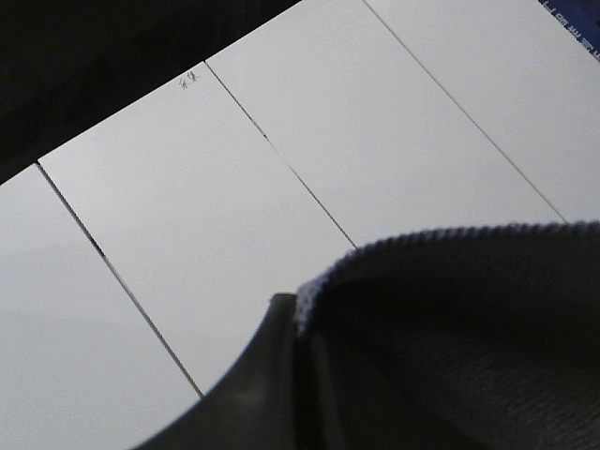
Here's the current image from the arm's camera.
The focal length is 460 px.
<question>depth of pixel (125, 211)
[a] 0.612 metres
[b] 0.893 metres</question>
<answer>[b]</answer>
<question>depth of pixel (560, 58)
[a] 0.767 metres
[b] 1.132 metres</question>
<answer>[b]</answer>
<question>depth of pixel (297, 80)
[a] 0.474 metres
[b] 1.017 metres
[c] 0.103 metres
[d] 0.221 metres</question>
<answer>[b]</answer>
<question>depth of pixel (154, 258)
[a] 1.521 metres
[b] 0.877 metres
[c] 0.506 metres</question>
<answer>[b]</answer>
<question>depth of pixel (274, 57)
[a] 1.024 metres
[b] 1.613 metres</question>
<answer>[a]</answer>
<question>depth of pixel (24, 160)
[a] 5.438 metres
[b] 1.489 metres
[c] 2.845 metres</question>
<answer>[c]</answer>
